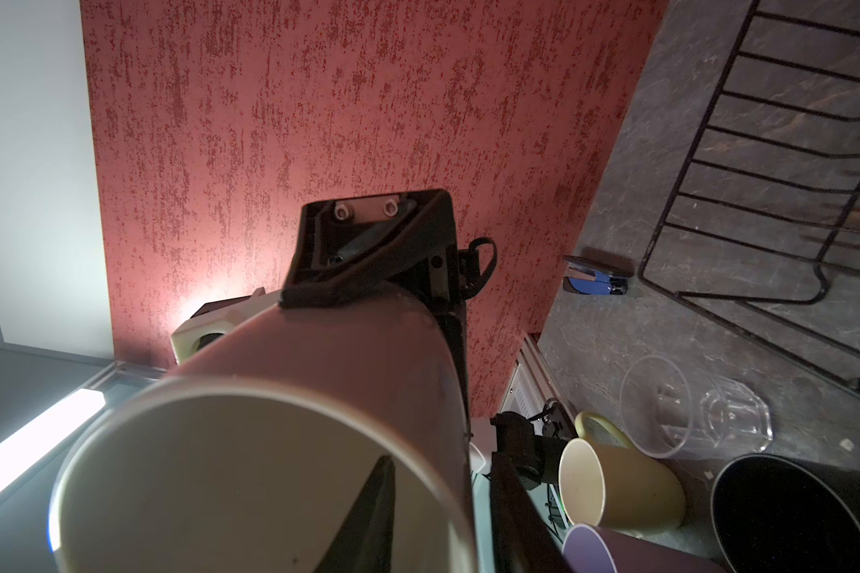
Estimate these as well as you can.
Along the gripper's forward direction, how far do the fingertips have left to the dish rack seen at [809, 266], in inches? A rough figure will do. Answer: The dish rack seen at [809, 266]: 8 in.
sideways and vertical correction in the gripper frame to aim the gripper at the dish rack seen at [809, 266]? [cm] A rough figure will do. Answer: Shift 32 cm right and 3 cm down.
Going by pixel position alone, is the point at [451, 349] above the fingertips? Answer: Yes.
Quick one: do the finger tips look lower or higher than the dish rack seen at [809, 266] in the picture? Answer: The finger tips are lower in the picture.
